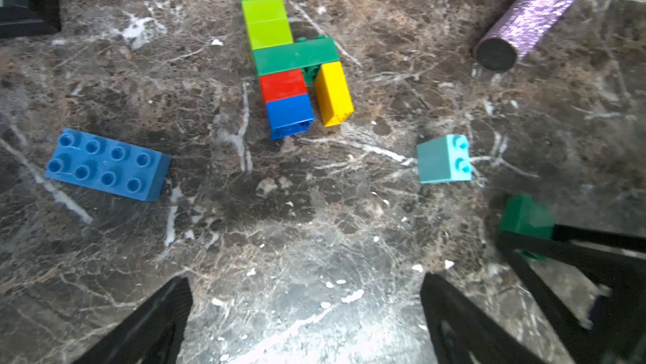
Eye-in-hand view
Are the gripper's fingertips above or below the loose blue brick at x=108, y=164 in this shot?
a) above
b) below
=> b
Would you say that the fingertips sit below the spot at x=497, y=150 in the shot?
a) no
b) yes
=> b
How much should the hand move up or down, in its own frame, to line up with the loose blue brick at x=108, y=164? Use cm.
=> Up: 0.8 centimetres
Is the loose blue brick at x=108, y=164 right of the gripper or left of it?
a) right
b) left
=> b
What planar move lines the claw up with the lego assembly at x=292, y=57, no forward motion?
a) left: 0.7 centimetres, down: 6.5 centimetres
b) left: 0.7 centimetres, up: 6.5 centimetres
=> b
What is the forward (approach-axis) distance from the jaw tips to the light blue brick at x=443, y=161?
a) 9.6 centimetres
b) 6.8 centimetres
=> a
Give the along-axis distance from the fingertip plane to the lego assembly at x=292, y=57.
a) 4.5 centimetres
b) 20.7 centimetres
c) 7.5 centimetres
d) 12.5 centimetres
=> d
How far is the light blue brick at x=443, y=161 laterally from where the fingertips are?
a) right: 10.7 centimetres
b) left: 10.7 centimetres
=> a
